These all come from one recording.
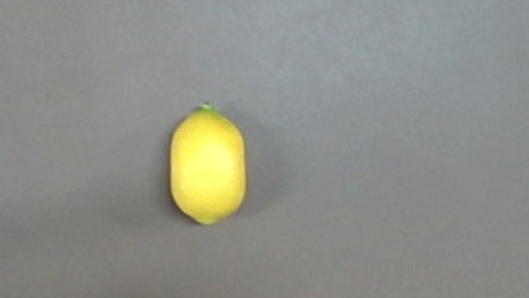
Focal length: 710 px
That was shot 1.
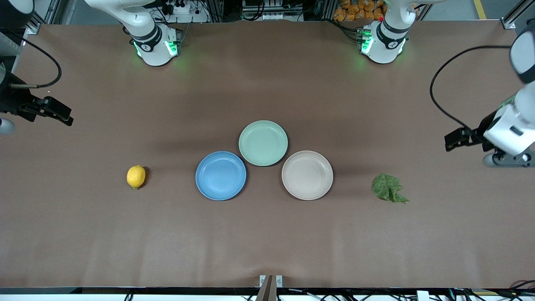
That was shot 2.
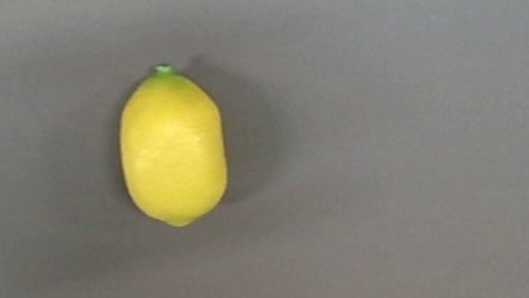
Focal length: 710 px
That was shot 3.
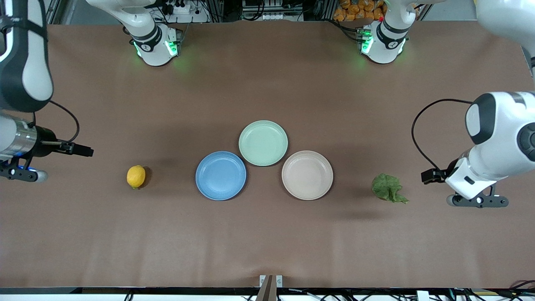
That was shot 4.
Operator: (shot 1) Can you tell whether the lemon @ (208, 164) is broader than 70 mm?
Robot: No
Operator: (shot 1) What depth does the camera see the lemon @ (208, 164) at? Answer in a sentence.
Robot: The distance from the camera to the lemon @ (208, 164) is 533 mm.
